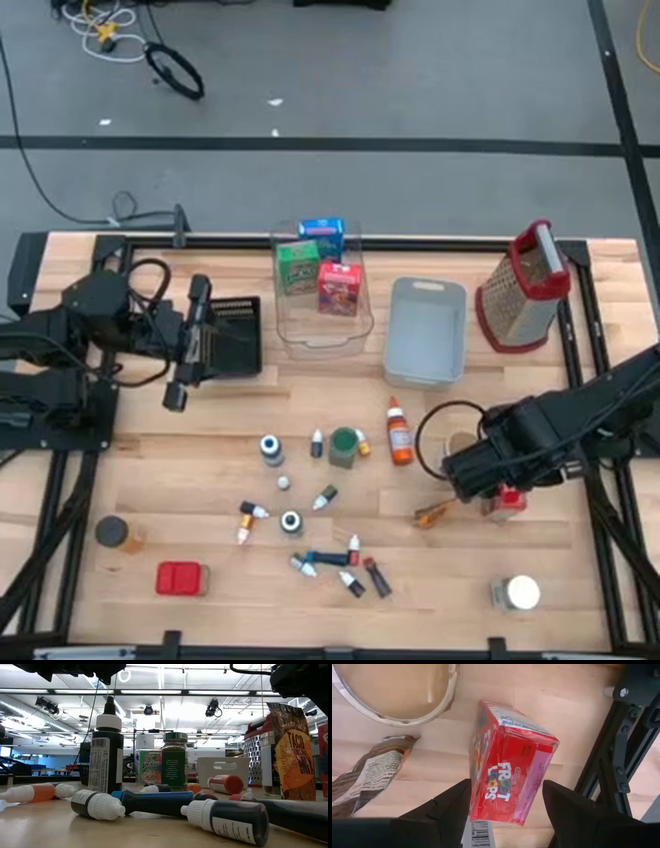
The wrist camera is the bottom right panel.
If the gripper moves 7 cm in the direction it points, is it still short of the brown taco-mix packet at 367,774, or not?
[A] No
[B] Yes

[A]

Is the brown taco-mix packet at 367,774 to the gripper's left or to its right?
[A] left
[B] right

[A]

